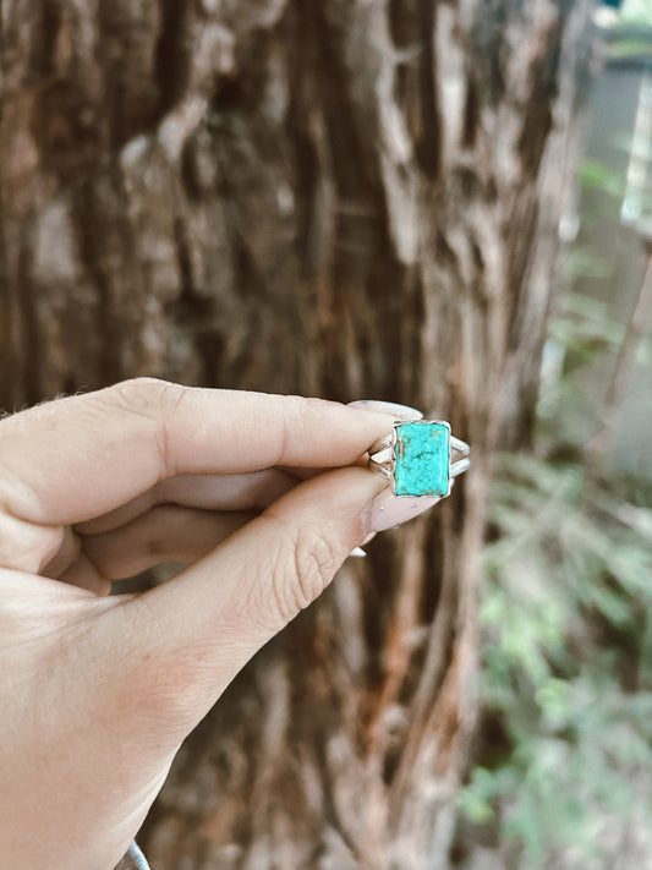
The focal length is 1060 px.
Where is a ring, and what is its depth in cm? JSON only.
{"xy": [420, 458], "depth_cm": 21.0}
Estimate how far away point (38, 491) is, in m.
0.21
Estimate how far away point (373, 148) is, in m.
0.31
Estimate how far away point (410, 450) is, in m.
0.21
